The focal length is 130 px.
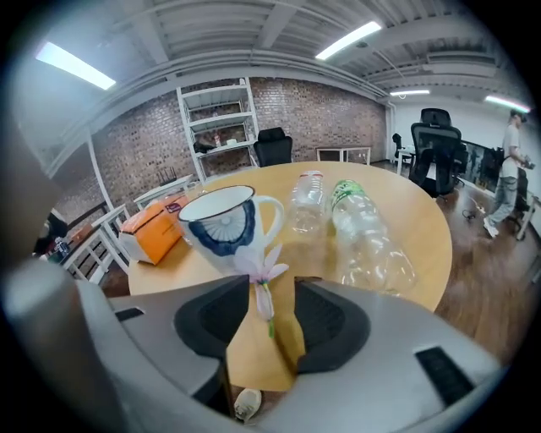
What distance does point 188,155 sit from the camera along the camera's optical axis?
6.450 ft

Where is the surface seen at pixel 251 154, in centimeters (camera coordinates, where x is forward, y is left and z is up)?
(235.0, 39.5, 115.7)

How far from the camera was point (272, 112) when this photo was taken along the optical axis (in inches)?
86.36

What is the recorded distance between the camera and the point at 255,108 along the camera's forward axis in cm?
205.4

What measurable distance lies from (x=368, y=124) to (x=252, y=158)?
13.655ft

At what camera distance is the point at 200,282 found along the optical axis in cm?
14.1

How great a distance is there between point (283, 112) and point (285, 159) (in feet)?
5.123

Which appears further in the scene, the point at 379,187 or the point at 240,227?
the point at 379,187

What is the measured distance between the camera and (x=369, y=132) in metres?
3.287

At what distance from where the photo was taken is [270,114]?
2197 millimetres

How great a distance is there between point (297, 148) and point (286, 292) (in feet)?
10.077

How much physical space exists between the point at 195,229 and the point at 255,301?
0.092m

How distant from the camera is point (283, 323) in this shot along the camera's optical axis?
0.301 feet

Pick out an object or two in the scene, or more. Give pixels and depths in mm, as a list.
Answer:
- mug [221,227]: 91 mm
- small pale pink flower [263,269]: 134 mm

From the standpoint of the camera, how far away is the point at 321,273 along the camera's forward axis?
12.8cm

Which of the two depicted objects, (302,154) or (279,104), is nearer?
(279,104)

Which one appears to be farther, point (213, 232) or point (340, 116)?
point (340, 116)

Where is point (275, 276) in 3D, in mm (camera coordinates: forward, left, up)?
(137, -5, -73)
